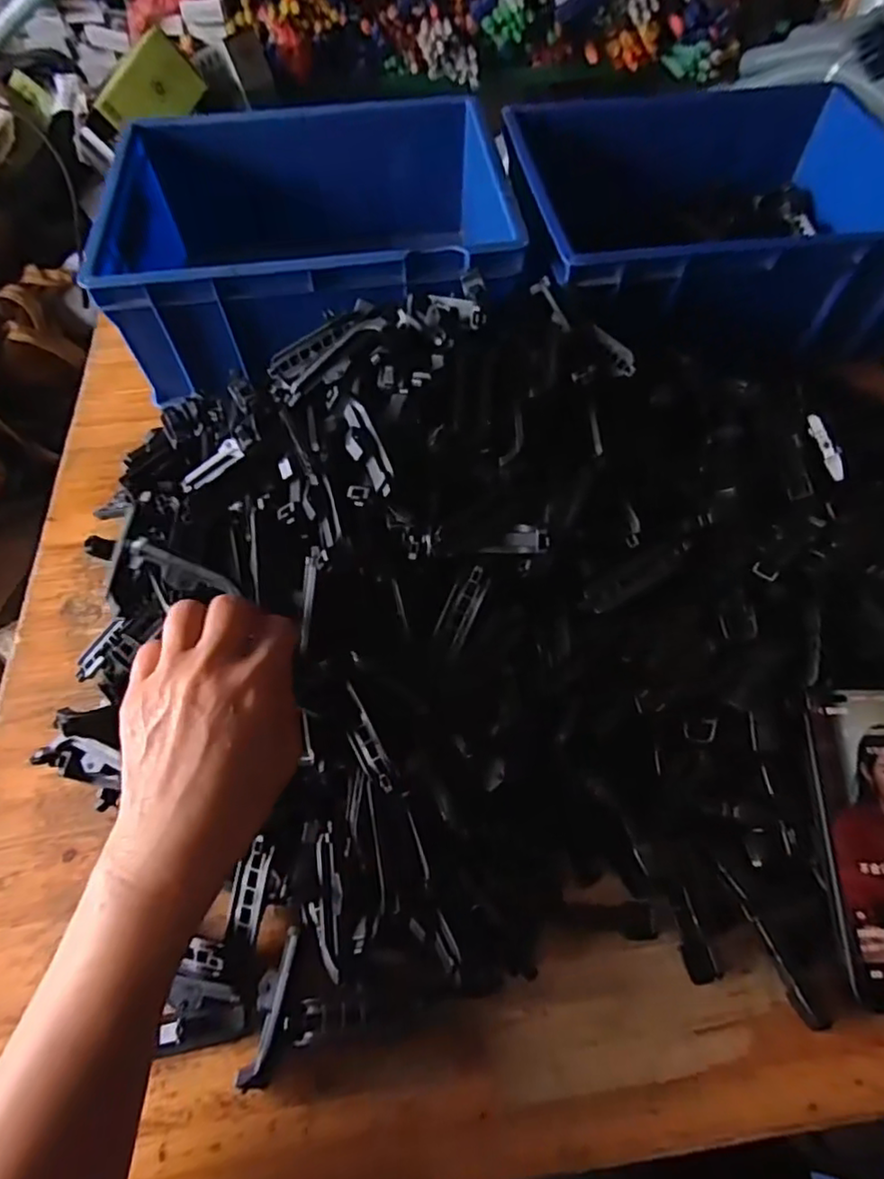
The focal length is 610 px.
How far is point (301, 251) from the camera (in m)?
0.50
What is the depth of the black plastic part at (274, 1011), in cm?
30.7
